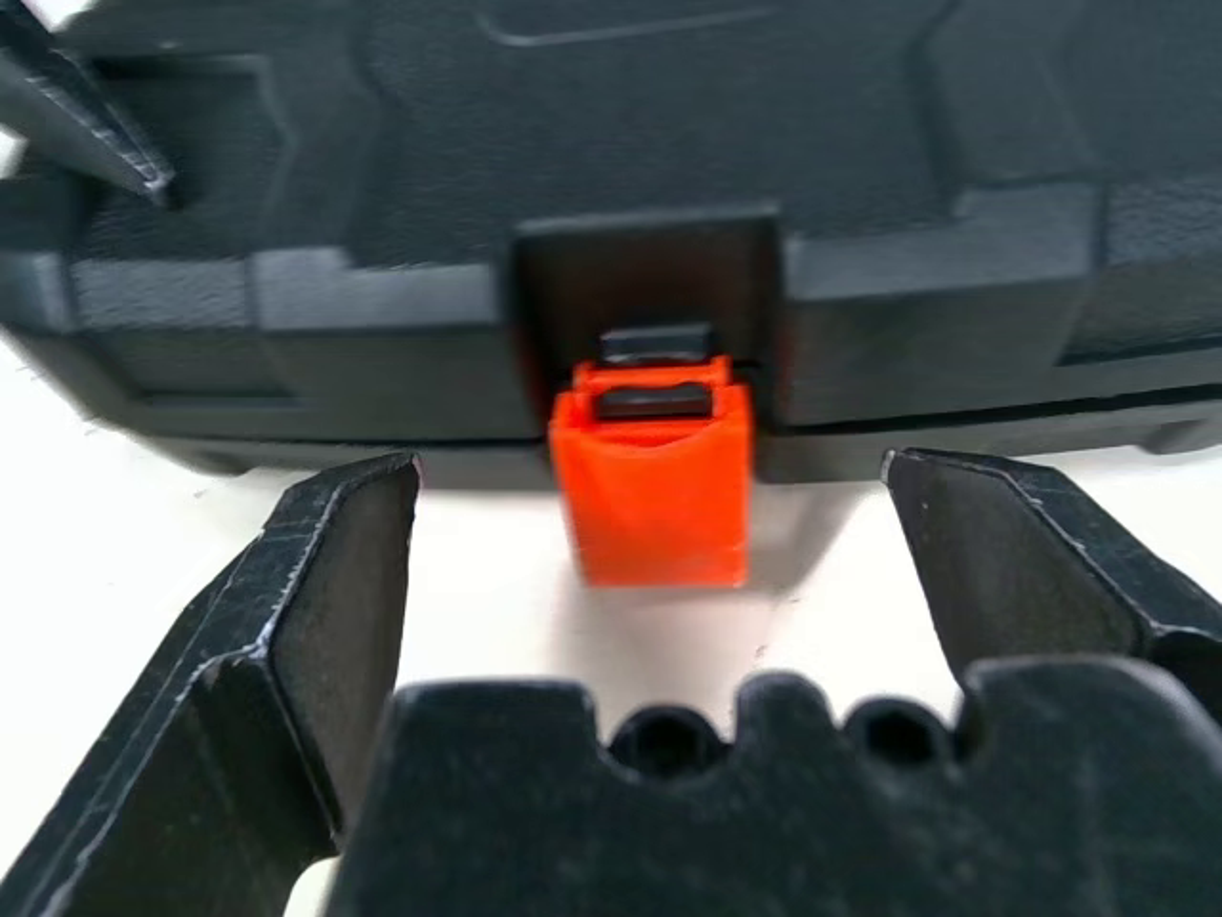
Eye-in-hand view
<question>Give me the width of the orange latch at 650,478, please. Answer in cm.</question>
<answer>2.9</answer>
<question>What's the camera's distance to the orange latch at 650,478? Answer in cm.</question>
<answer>11.0</answer>
